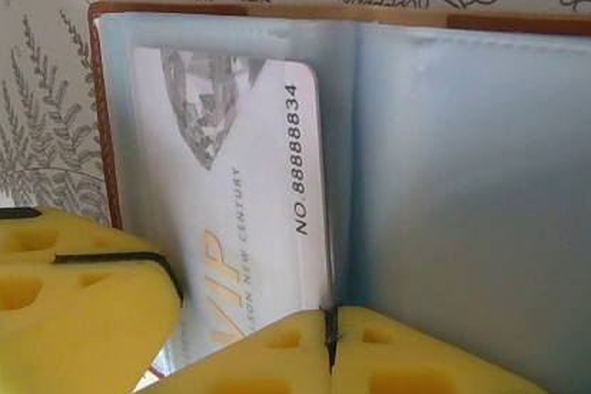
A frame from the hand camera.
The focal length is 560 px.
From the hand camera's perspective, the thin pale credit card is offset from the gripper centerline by 3.0 centimetres up.
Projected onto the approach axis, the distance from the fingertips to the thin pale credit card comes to 2.1 centimetres.
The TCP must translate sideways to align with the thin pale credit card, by 1.8 centimetres to the left.
